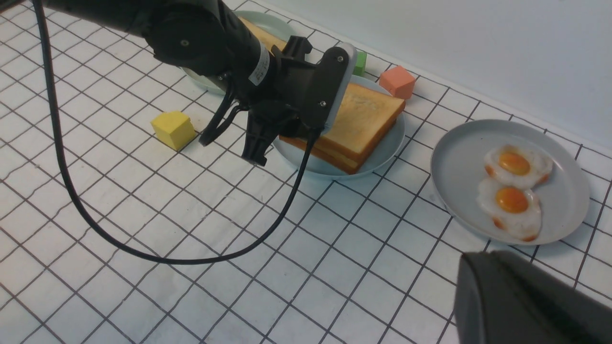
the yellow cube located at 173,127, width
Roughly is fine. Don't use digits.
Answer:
two inches
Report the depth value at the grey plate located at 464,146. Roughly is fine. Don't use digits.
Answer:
twenty-three inches
